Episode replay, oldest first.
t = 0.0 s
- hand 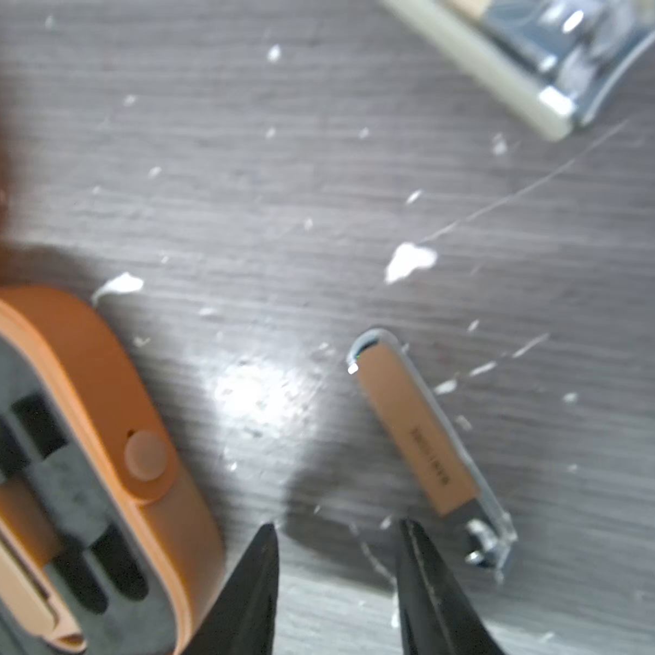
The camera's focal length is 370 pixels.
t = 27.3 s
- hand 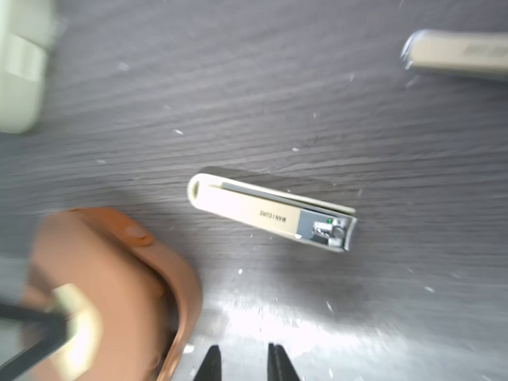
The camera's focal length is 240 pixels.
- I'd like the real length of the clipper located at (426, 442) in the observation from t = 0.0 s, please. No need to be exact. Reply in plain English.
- End to end, the clipper located at (426, 442) in the observation from t = 0.0 s spans about 7 cm.
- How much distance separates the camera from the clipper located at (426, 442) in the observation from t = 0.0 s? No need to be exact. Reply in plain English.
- The distance from the camera to the clipper located at (426, 442) in the observation from t = 0.0 s is 9 cm.
